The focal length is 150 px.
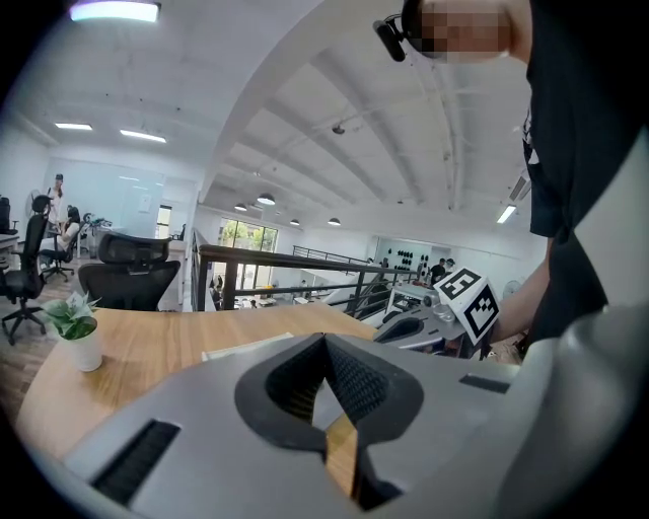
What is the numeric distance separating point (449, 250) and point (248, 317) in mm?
6349

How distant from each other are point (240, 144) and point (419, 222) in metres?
6.21

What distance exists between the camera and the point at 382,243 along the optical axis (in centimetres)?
605.8

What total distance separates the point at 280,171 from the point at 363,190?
3021 millimetres

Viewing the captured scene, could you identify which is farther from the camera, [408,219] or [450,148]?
[408,219]

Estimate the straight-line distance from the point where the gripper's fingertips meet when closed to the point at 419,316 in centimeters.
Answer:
17.7

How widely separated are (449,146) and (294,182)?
4.92 meters

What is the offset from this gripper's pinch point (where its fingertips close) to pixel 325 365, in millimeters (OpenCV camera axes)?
(-8, 22, -13)

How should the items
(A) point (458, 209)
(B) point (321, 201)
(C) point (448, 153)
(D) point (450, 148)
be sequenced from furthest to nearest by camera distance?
1. (B) point (321, 201)
2. (A) point (458, 209)
3. (C) point (448, 153)
4. (D) point (450, 148)

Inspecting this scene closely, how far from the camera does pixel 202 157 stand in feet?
10.54

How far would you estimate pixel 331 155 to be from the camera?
3.57 m

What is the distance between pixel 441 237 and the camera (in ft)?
14.95

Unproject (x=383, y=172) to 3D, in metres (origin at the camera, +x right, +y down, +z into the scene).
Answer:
(1.763, -2.627, 4.090)

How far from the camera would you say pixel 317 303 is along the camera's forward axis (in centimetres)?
98.3

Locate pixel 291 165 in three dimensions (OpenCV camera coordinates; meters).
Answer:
(-1.012, -2.868, 4.179)

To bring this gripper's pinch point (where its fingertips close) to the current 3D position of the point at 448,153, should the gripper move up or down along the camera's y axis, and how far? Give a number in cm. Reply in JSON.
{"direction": "up", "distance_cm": 214.1}

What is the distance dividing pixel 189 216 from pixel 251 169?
2.53 m

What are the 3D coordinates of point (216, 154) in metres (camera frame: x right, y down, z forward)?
(-1.570, -1.534, 1.693)

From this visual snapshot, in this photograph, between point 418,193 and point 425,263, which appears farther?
point 425,263

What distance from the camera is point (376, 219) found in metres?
5.79

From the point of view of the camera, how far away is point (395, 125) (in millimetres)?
2220

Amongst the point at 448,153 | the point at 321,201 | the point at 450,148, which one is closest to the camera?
the point at 450,148

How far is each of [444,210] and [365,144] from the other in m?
3.74

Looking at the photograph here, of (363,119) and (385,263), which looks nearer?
(363,119)

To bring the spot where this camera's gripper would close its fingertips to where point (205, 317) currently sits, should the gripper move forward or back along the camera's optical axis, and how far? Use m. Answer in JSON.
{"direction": "forward", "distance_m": 0.393}

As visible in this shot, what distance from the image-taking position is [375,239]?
5.98 m

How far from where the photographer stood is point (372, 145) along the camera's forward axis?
3060 mm
